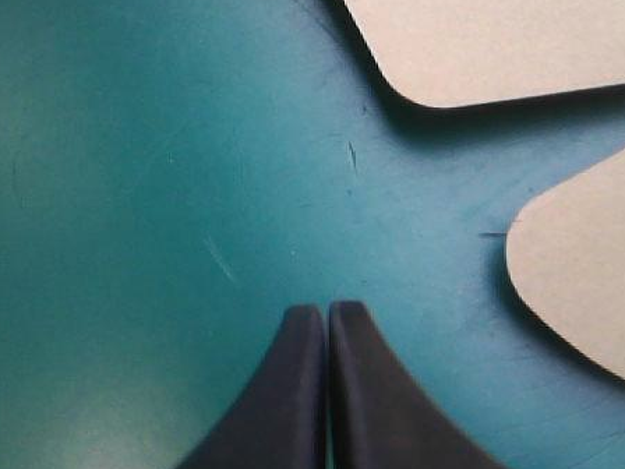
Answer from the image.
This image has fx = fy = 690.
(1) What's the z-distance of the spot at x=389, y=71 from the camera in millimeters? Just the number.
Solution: 228
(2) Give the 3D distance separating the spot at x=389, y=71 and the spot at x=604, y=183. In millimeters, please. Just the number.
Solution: 77
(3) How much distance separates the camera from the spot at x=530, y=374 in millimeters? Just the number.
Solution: 211
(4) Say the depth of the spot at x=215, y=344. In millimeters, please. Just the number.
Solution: 223
